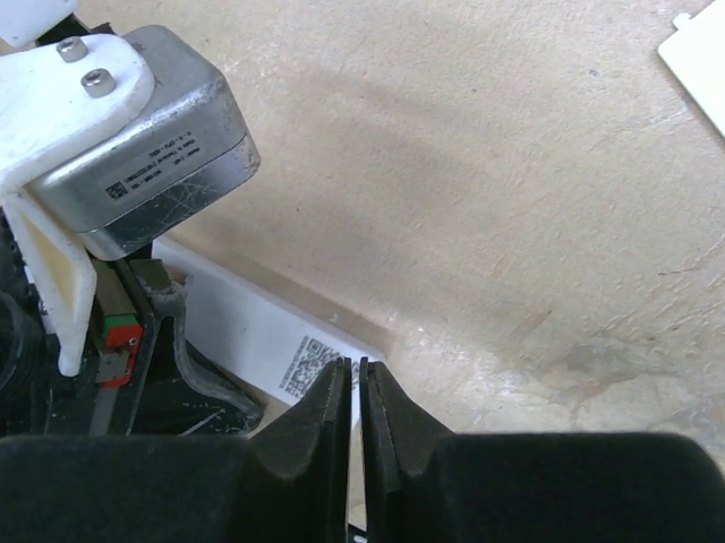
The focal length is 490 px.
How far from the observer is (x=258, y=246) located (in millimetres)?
219

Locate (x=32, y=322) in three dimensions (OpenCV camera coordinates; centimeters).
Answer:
(-8.3, 1.3, 12.2)

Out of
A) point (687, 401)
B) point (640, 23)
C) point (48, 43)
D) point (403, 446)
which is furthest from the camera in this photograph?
point (687, 401)

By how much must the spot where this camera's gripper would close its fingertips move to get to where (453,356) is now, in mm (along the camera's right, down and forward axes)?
(41, 8, 62)

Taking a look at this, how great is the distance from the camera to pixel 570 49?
177 mm

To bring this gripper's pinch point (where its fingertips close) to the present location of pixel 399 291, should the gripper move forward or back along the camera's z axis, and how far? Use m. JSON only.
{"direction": "forward", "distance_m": 0.061}

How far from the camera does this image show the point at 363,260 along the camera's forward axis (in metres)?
0.210

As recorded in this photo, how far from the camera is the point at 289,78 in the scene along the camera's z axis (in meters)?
0.200

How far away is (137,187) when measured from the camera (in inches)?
3.86

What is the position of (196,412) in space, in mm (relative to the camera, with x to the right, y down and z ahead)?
(-64, 55, 189)

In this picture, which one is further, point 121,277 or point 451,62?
point 451,62

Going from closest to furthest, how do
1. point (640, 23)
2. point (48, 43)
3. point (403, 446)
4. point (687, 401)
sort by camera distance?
point (403, 446), point (48, 43), point (640, 23), point (687, 401)

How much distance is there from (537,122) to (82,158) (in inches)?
6.08

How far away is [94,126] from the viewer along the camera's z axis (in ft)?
0.289

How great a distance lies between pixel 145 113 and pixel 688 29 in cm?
17.8

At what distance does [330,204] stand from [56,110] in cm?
12.5

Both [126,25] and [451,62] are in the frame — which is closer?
[451,62]

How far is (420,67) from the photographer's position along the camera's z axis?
0.619 feet

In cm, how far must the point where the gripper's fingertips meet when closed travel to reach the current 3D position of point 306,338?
5.6

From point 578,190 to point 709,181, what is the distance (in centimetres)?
4.5

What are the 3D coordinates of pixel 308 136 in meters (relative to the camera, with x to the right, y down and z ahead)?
(-0.022, -0.056, 0.204)

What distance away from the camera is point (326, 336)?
19.8cm

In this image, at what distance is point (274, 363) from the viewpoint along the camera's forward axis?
205 mm

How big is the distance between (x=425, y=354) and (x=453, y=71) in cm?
11.5

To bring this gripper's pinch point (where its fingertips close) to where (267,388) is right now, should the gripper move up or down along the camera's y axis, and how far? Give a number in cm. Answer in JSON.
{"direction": "down", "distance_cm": 2.2}

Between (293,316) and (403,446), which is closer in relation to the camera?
(403,446)

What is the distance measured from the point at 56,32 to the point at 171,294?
0.066 m
